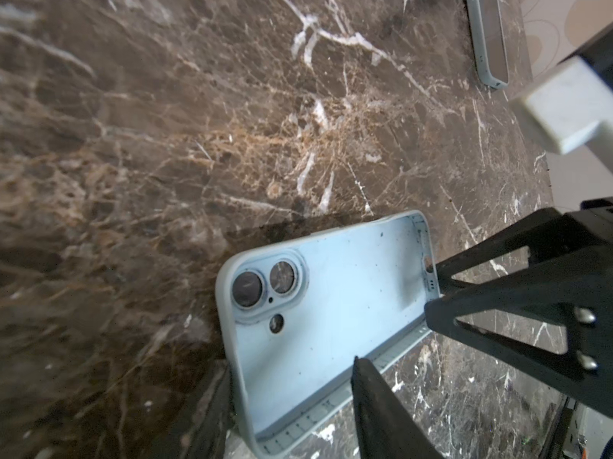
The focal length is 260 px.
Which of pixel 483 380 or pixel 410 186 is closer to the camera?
pixel 410 186

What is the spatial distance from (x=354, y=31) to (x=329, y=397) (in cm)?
20.1

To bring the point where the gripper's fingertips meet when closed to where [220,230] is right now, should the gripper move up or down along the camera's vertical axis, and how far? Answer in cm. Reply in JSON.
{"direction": "up", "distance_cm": 5.0}

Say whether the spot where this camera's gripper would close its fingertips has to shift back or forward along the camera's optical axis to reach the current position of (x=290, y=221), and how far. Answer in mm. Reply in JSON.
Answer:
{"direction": "forward", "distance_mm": 30}

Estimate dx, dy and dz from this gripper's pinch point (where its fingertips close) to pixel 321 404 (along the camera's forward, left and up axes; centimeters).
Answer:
(2.6, -1.4, -2.5)

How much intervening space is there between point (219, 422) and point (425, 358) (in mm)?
152

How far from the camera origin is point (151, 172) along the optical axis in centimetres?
8.8

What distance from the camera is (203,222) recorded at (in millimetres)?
98

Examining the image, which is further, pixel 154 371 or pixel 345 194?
pixel 345 194

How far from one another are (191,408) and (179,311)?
0.031 m

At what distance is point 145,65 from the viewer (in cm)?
9.0

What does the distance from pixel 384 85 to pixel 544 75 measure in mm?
91

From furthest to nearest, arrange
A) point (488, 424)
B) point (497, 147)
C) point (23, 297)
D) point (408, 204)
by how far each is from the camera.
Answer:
point (497, 147) > point (488, 424) > point (408, 204) > point (23, 297)

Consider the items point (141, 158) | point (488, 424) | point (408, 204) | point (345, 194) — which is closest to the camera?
point (141, 158)

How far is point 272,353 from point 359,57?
6.76 inches

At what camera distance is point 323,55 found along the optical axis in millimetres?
149

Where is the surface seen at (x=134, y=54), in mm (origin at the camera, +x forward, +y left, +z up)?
(88, 62, 58)

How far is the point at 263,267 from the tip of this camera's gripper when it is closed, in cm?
4.1

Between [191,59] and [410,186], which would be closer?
[191,59]

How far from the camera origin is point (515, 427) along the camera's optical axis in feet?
0.891

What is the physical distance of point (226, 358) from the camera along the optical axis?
98 millimetres

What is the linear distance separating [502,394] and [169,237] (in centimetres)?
32.5

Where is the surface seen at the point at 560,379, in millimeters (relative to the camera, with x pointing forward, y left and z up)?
(125, -115, -64)

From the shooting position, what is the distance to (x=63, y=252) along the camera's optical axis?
0.234 ft

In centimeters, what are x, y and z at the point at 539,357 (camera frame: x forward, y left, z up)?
(13.2, -11.2, -5.8)

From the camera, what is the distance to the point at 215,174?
0.102 m

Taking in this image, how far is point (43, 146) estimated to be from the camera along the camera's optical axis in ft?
0.232
